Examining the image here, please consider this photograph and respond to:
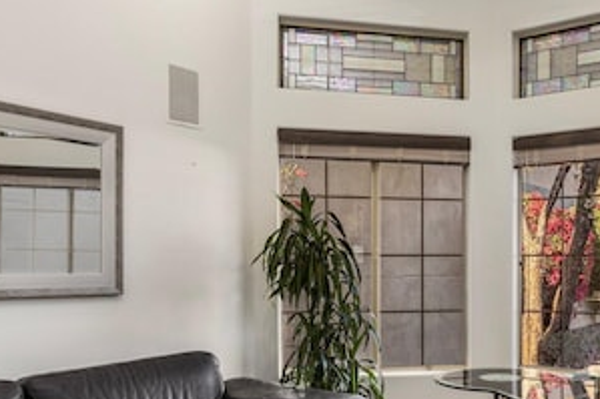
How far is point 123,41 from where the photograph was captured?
3.56 metres

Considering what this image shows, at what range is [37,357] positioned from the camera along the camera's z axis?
3082 mm

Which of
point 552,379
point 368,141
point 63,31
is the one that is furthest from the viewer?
point 368,141

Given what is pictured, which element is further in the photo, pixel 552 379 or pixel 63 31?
pixel 63 31

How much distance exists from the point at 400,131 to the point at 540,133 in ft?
2.95

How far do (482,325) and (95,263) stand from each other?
2313mm

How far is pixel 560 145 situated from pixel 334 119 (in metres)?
1.43

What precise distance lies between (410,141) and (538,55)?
105 cm

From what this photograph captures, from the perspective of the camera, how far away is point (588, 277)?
371 cm

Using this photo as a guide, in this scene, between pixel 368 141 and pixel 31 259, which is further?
pixel 368 141

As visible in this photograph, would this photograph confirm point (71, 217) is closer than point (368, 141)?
Yes

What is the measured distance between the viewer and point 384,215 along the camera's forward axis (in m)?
4.15

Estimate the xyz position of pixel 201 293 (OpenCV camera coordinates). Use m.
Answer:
(-0.54, 0.55, 3.74)

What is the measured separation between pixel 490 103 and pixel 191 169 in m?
1.93

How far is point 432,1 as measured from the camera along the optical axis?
166 inches

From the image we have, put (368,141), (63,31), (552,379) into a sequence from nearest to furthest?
(552,379) → (63,31) → (368,141)

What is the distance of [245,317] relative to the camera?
3.95 m

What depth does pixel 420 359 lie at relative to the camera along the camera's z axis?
4040 millimetres

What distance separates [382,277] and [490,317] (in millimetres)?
764

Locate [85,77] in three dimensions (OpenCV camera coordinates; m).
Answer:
(-0.99, -0.56, 3.39)

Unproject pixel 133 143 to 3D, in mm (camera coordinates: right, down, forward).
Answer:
(-821, -269, 3543)

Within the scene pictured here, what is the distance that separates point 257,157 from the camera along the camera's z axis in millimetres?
4082

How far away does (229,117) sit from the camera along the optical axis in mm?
4004
